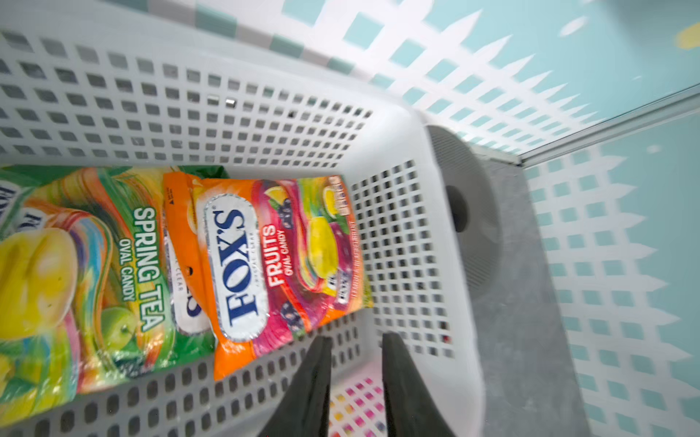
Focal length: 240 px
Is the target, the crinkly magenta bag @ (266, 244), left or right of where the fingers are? Left
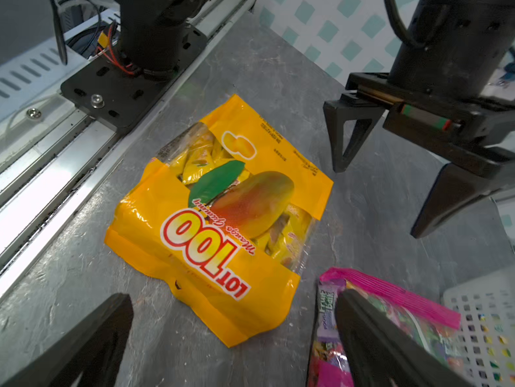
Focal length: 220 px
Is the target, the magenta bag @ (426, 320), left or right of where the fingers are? Right
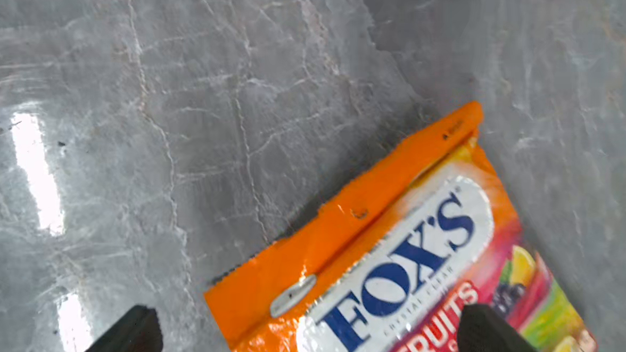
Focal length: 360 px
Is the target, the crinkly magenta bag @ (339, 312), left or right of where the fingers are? Right
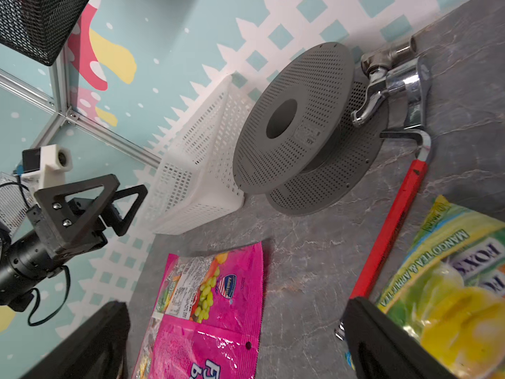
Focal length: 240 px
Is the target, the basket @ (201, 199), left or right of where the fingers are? Left
